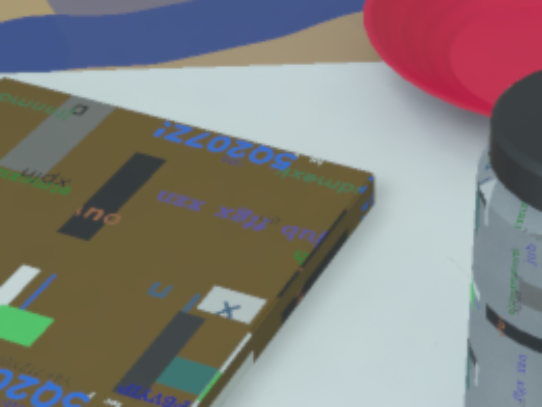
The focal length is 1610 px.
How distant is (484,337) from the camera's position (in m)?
0.477

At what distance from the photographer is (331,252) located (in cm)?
60.1

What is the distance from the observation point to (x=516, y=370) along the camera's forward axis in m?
0.469

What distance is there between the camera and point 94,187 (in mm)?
621

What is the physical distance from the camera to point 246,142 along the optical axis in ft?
2.113

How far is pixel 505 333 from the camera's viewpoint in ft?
1.527

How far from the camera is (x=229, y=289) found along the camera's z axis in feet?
1.866
